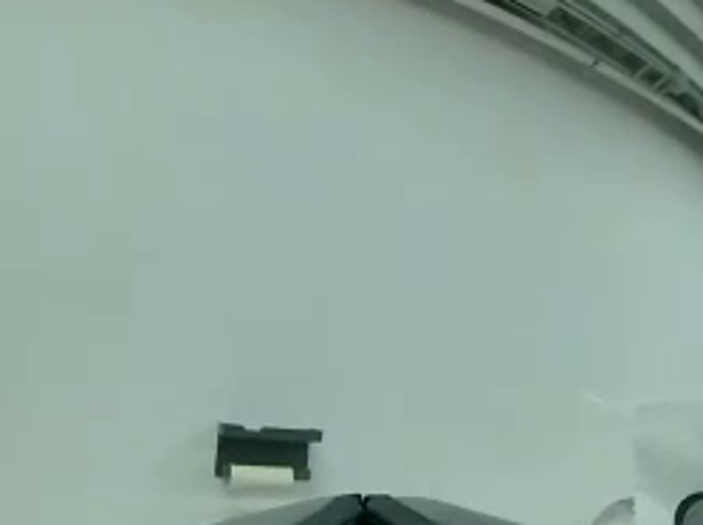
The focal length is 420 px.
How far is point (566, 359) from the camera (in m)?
1.145
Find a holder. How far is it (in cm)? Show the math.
Pixel: (266, 455)
Edges: (215, 453), (309, 453)
Apparent size = 309 - 215 = 94 px
Actual size ≈ 17.5 cm
Depth = focal length × actual size / apparent size = 420 × 17.5 / 94 = 78.2 cm
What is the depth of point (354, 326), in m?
0.920
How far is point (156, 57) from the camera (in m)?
0.916
